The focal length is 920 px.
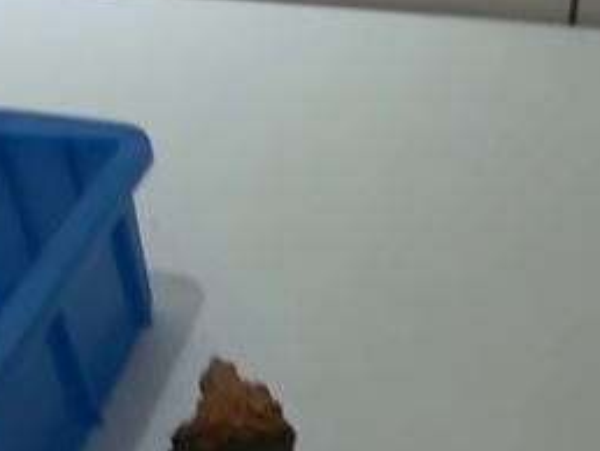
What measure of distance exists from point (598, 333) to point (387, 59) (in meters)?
0.22

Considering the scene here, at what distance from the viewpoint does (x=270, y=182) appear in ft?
1.36

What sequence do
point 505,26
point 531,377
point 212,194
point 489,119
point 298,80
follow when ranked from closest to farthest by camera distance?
point 531,377
point 212,194
point 489,119
point 298,80
point 505,26

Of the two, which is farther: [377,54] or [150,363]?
[377,54]

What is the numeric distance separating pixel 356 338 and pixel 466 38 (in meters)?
0.23

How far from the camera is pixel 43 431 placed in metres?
0.27

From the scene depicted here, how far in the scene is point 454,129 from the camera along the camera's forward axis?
439 millimetres

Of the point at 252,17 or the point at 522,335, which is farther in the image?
the point at 252,17

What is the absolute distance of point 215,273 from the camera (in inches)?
14.58

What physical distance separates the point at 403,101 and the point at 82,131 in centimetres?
19.3

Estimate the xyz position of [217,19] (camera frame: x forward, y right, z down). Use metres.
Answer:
(0.535, -0.045, -0.117)

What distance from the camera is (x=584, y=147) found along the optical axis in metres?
0.42

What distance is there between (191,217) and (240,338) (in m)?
0.08

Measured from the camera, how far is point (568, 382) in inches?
12.29

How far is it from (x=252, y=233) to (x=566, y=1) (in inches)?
9.94

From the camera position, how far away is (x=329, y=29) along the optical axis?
520 mm

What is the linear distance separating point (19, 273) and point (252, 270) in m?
0.09

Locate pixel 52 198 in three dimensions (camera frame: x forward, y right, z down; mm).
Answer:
(333, -84, -9)

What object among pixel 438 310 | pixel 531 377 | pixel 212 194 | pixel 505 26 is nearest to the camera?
pixel 531 377

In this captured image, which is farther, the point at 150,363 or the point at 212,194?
the point at 212,194

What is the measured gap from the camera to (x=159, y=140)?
44.5 cm

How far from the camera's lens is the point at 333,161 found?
42.5cm

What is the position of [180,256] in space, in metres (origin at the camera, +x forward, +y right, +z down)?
(0.379, -0.047, 0.013)
